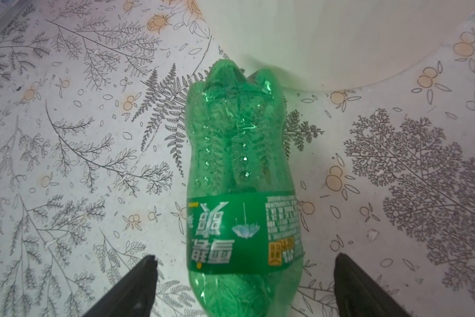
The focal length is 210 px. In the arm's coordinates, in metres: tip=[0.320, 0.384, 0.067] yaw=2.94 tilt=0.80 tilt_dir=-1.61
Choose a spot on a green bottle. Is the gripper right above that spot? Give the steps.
Green bottle: pixel (243, 242)
Spot straight below the gripper: (243, 268)
Error right in the image: about 0.002 m
Error up in the image: about 0.011 m
Image right, in the arm's axes = (cos(yaw), sin(yaw)) = (cos(2.94), sin(2.94)) = (-0.980, 0.200)
Image up, in the arm's axes = (-sin(yaw), cos(yaw)) = (-0.200, -0.980)
Move = error right * image right + error up * image up = 0.002 * (-0.980, 0.200) + 0.011 * (-0.200, -0.980) = (-0.004, -0.010) m
Target = tip + move = (0.320, 0.384) + (-0.004, -0.010) = (0.316, 0.374) m
Distance to move = sqrt((-0.004)^2 + (-0.010)^2) = 0.011 m
Lined up (within 0.02 m)? 0.011 < 0.02, so yes
